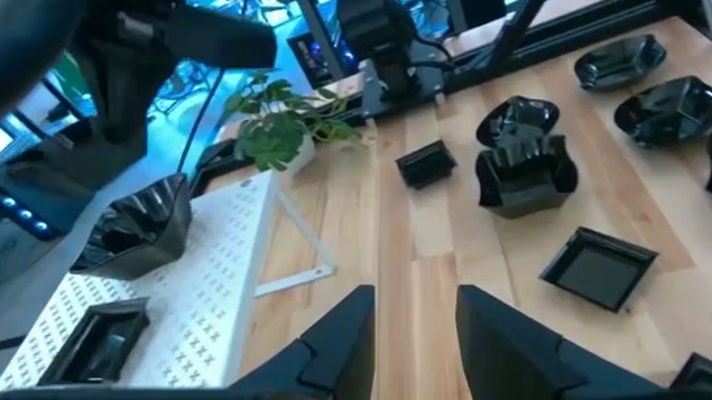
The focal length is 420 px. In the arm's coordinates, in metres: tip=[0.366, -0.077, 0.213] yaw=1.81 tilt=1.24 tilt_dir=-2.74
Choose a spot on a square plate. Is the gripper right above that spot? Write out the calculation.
Square plate: at (703, 373)
Where the gripper would land: below the picture
Offset right in the picture ≈ 0.110 m
Offset up in the picture ≈ 0.067 m
Picture right, in the arm's axes = (cos(yaw), sin(yaw)) = (cos(1.81), sin(1.81)) = (-0.237, 0.972)
Picture up, in the arm's axes = (-sin(yaw), cos(yaw)) = (-0.972, -0.237)
Move = offset right · picture right + offset up · picture up = 0.110 · (-0.237, 0.972) + 0.067 · (-0.972, -0.237) = (-0.091, 0.091) m
Target = tip + move = (0.366, -0.077) + (-0.091, 0.091) = (0.275, 0.014) m
Distance to move = √((-0.091)² + 0.091²) = 0.129 m
Lined up (within 0.02 m)? 0.129 ≥ 0.02, so no
